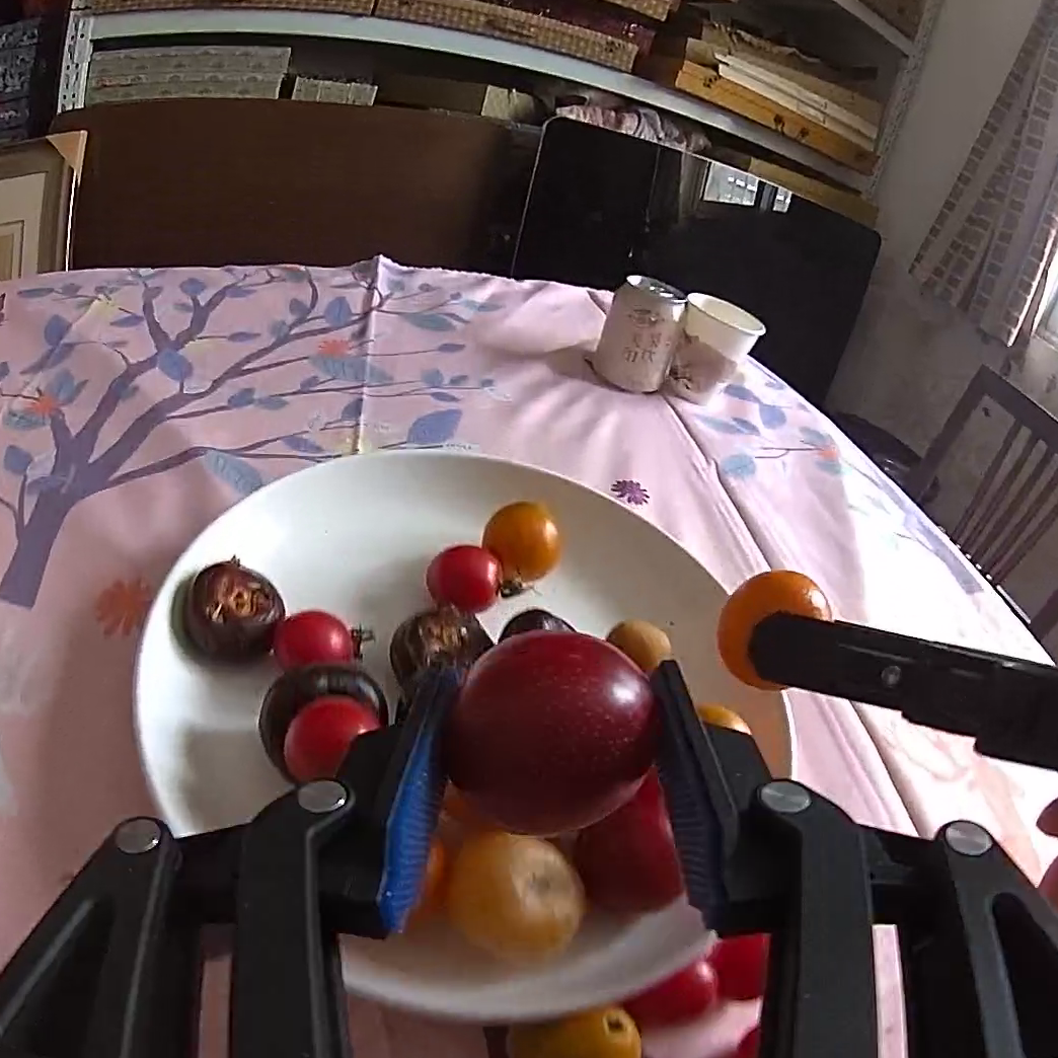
Suppose the orange at pixel [512, 890] was accidentally set down in the paper cup's spot. To return it, should it go right or left in this view?
Left.

To make the orange at pixel [512, 890] as far from the camera as the paper cup, which way would the orange at pixel [512, 890] need to move, away from the camera or toward the camera?
Away from the camera.

If the orange at pixel [512, 890] were mistakenly moved to exactly where the paper cup is, would it shift to the left or right?
Right.

If a second camera were placed far out along the first camera's view direction, facing back at it, which object would it see as closer, the paper cup or the orange at pixel [512, 890]?
The paper cup.

If someone viewed this photo upside down, would the paper cup look lower than the orange at pixel [512, 890] to them?
Yes.

